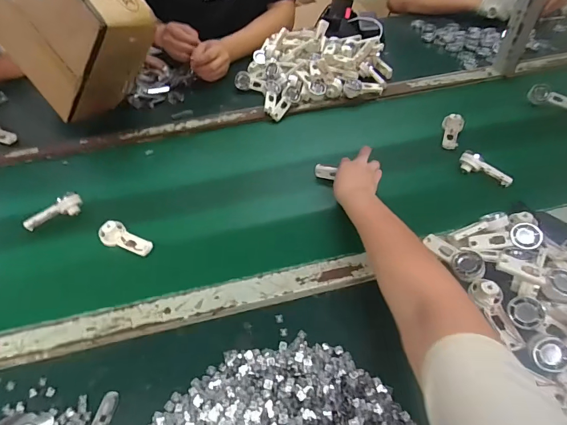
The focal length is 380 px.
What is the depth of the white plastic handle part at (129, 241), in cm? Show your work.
Edge pixels: (98, 230), (153, 246)
Real size ≈ 9.3 cm
Size in pixels = √((153 − 98)² + (246 − 230)²) = 57 px
Depth = focal length × real size ÷ size in pixels = 380 × 9.3 ÷ 57 = 62.0 cm
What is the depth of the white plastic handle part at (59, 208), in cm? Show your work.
Edge pixels: (22, 223), (82, 201)
Real size ≈ 11.0 cm
Size in pixels = √((82 − 22)² + (223 − 201)²) = 64 px
Depth = focal length × real size ÷ size in pixels = 380 × 11.0 ÷ 64 = 65.3 cm
